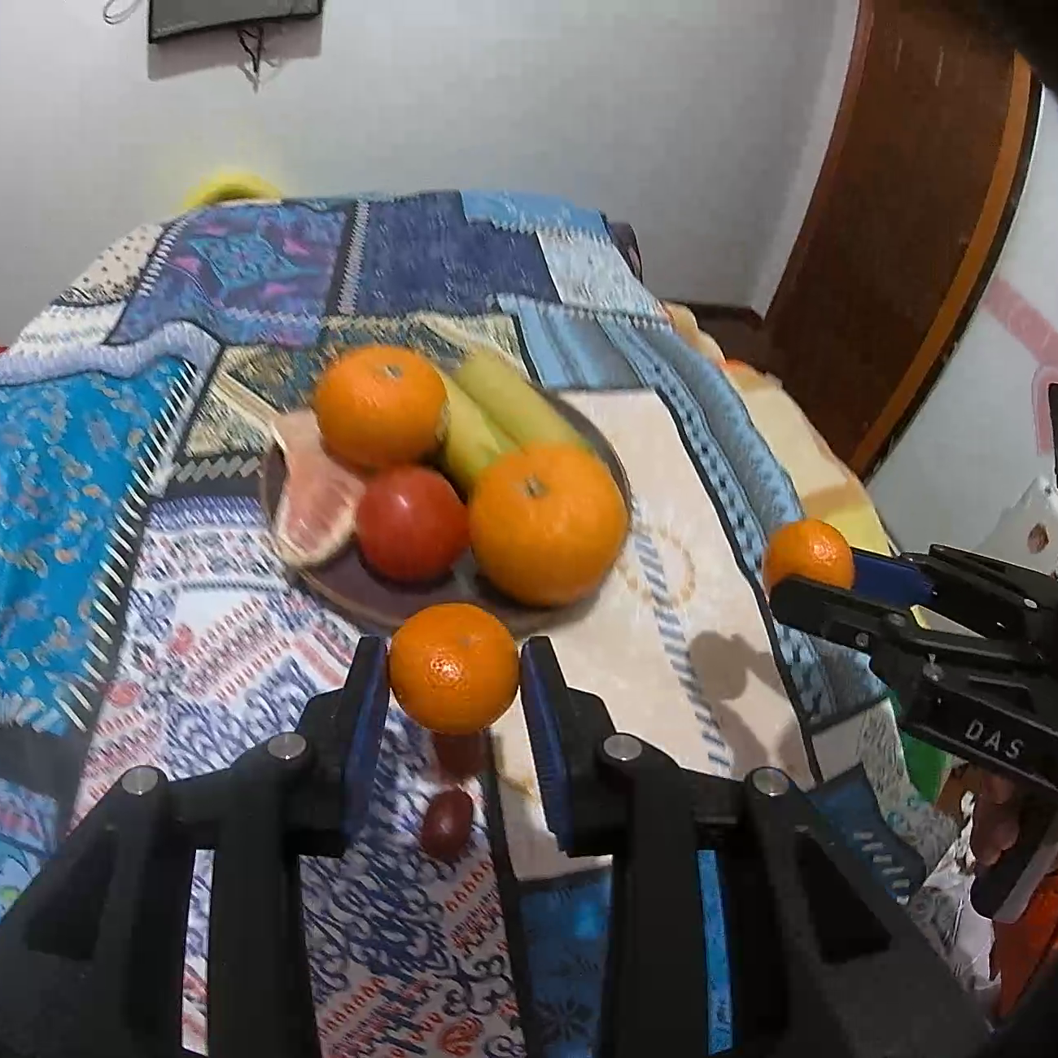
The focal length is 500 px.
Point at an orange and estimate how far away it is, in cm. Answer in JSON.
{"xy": [454, 662], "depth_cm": 11.0}
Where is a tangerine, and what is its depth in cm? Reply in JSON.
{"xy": [382, 398], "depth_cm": 21.2}
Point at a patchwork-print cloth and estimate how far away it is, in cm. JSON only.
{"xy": [205, 325], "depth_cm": 32.1}
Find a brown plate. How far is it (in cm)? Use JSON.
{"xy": [377, 604], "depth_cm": 20.3}
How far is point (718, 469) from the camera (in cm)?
30.7
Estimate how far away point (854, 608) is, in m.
0.120
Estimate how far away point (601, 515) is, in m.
0.187
